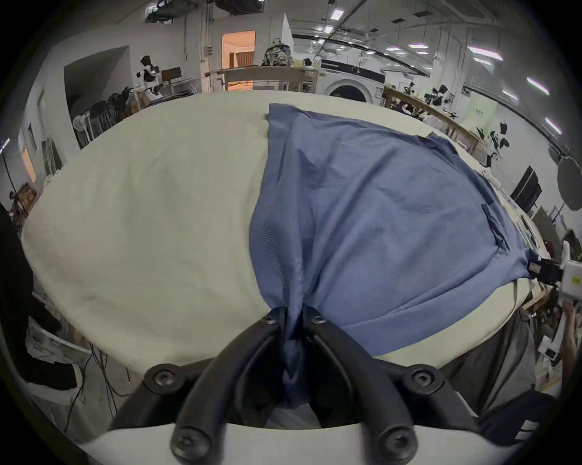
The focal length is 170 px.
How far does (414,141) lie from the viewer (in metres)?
0.34

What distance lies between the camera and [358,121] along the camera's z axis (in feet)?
1.05

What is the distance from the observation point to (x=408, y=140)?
1.114 ft

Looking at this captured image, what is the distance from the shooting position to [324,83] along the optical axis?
41.93 inches

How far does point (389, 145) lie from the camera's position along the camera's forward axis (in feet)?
0.96

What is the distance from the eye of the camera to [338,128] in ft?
0.98

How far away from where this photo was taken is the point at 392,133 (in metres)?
0.33
